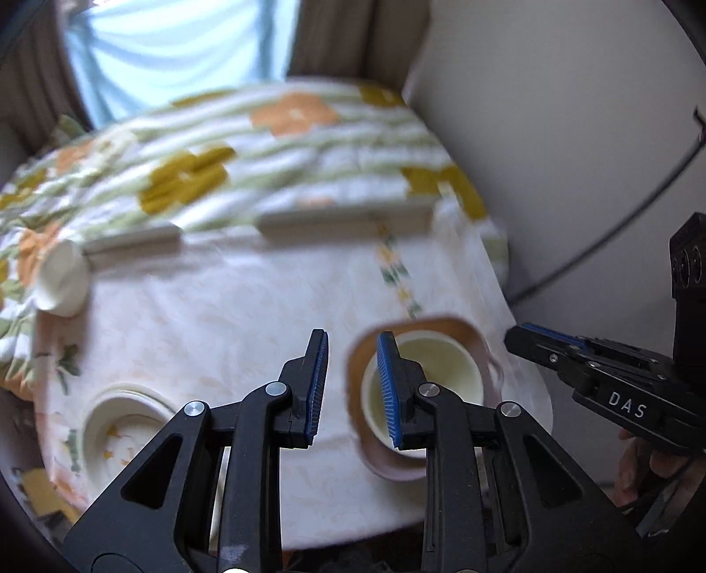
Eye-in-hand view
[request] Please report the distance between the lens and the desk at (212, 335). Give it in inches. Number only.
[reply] 10.0
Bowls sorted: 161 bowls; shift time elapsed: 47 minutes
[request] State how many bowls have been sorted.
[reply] 161 bowls
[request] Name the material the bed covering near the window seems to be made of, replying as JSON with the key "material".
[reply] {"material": "fabric"}
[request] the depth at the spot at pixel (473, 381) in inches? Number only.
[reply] 8.2
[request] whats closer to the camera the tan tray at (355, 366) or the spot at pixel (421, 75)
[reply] tan tray at (355, 366)
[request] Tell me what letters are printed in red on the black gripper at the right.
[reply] The letters, DAS, are white.
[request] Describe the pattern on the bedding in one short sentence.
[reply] It has large orange and mustard-yellow flowers over green and white wavy stripes.
